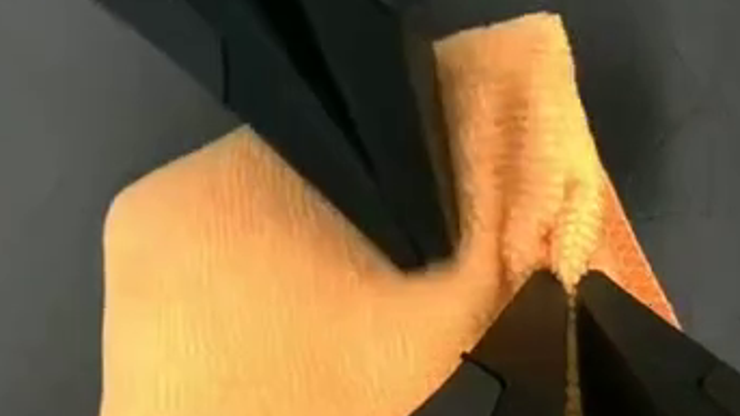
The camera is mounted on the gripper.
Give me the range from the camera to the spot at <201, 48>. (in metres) Approximately 0.104 m.
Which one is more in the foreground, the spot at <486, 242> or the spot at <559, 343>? The spot at <559, 343>.
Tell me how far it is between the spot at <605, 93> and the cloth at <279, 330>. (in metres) Approximately 0.085 m.
